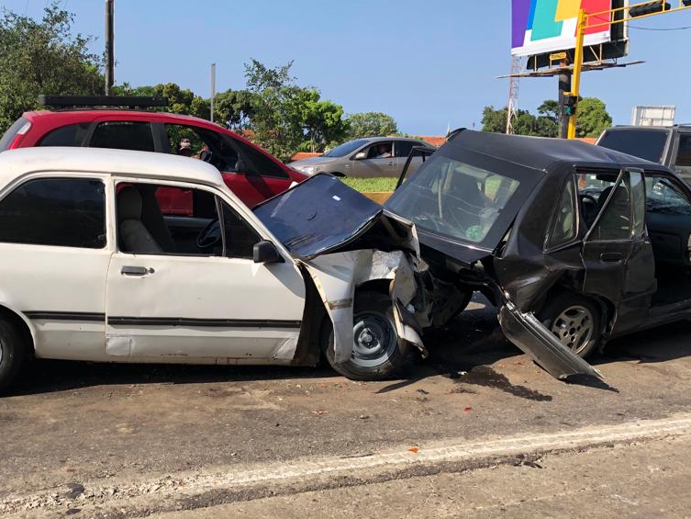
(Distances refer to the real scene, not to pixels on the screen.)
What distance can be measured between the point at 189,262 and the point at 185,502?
1892 millimetres

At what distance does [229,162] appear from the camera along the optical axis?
9.19 m

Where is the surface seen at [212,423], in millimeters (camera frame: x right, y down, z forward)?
(-856, 1050, 5129)

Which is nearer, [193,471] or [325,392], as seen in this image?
[193,471]

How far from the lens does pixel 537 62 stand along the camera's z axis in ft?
140

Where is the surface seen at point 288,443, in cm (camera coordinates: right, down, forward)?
(-35, 113, 491)

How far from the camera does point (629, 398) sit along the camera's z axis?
248 inches

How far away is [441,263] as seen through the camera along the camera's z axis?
6563 millimetres

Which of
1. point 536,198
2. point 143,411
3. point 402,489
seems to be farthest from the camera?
point 536,198

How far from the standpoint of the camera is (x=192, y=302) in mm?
5437

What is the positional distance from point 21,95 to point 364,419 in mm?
21592

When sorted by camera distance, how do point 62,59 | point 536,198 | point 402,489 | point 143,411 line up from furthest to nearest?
1. point 62,59
2. point 536,198
3. point 143,411
4. point 402,489

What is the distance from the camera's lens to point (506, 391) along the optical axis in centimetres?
625

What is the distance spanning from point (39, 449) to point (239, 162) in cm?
517

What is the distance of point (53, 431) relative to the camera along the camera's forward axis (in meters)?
4.80

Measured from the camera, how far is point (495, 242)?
6.49m

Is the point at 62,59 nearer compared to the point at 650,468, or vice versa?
the point at 650,468

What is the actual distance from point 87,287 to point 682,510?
380 centimetres

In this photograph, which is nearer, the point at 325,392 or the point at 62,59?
the point at 325,392

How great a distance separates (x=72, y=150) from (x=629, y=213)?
4.61 meters

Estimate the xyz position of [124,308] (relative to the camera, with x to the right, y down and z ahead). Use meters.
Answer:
(-1.47, 0.32, 5.31)

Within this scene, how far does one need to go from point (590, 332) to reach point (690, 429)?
146 centimetres

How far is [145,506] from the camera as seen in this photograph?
13.1ft
